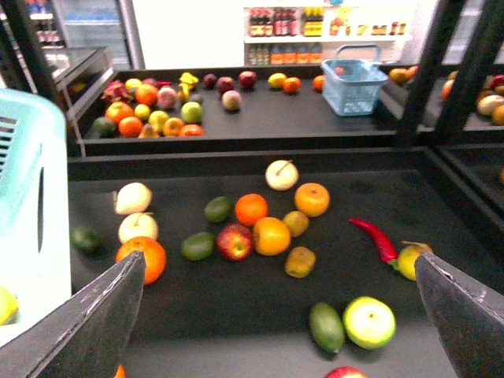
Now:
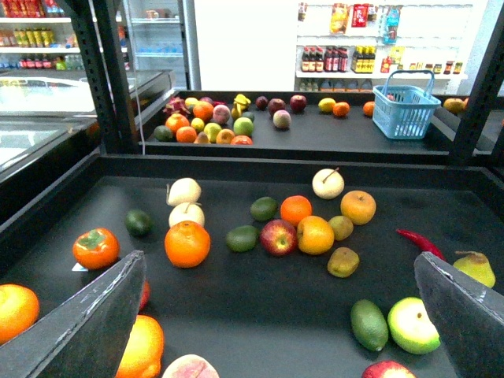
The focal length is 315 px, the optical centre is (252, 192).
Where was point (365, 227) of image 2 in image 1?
[319, 218]
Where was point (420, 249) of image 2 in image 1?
[372, 239]
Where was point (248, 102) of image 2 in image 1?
[195, 81]
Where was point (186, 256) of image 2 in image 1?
hidden
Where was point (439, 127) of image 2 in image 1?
[386, 103]
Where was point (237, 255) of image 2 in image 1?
[194, 264]
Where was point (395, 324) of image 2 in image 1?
[350, 326]
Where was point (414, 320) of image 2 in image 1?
[366, 321]
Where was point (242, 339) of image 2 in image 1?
[206, 356]
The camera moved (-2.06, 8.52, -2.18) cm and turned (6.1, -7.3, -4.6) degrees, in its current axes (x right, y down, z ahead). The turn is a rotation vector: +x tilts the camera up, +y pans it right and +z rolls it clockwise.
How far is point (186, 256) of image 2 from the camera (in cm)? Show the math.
In image 1: hidden, so can't triangulate
Estimated depth ≈ 64.4 cm
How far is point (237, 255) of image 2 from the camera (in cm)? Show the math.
In image 1: (194, 264)
Lens distortion: small
Corrected for the turn = (194, 264) rotated by (-6.1, 7.3, 4.6) degrees = (227, 295)
Parallax in y = 295 - 255 = 40 px
Pixels from centre = 295 - 192 = 103 px
Depth = (focal length · move down - pixels from centre · move ahead) / parallax = (315 · 8.52 - 103 · (-2.18)) / 40 = (2683.8 - (-224.54)) / 40 = 2908.34 / 40 = 72.7 cm
